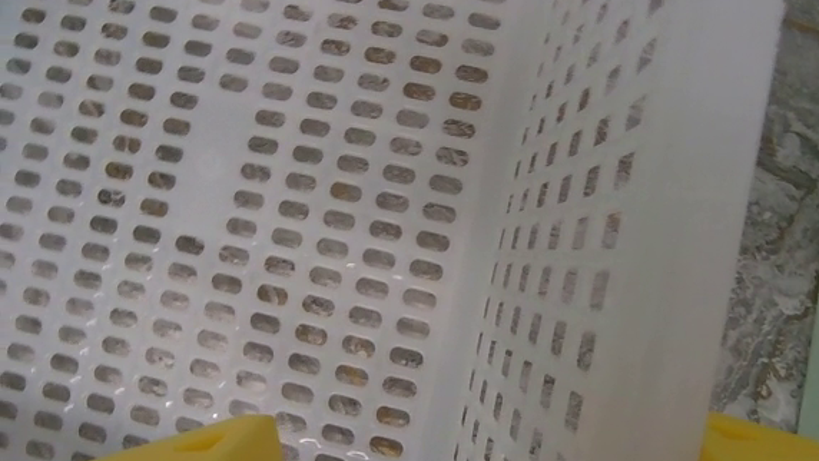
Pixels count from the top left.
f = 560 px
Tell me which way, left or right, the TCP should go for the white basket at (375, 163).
Left

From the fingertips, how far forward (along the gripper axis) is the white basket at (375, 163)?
Roughly 10.5cm

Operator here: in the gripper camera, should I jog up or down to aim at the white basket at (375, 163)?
Up

